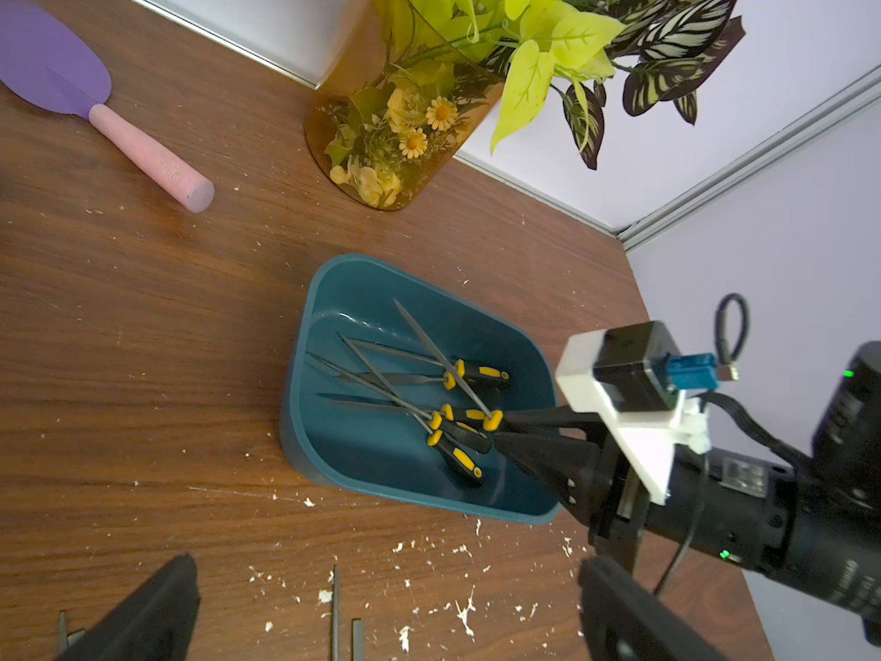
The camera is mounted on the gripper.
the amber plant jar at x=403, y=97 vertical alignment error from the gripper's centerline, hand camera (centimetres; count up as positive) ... 11.3
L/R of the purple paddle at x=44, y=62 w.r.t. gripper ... left
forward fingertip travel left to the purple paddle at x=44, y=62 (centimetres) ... 28.5
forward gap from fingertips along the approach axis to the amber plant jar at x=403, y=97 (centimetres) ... 32.0
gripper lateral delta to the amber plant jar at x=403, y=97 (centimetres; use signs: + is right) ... 1.7
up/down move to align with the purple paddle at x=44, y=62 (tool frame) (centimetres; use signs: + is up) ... 13.1
